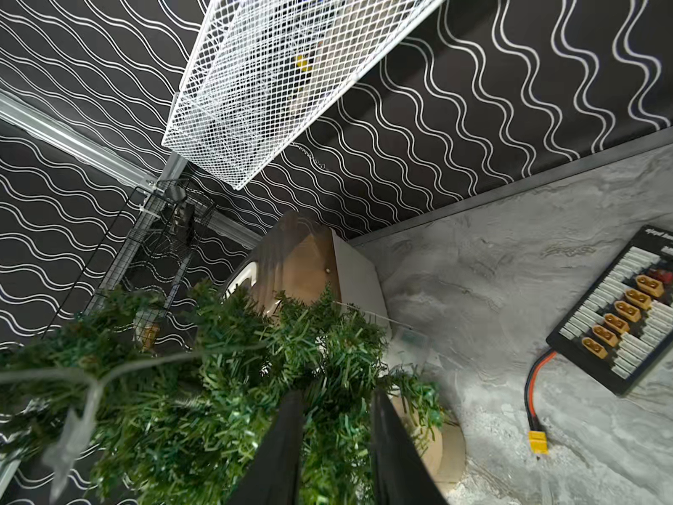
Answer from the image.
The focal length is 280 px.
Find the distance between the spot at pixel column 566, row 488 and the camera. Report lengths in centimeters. about 25.6 cm
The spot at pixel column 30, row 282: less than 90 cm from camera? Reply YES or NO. YES
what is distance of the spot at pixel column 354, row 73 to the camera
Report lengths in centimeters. about 21.9 cm
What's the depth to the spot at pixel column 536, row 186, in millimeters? about 397 mm
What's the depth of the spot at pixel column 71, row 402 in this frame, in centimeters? about 15.8 cm
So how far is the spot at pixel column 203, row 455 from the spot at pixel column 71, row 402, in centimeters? about 8.6 cm
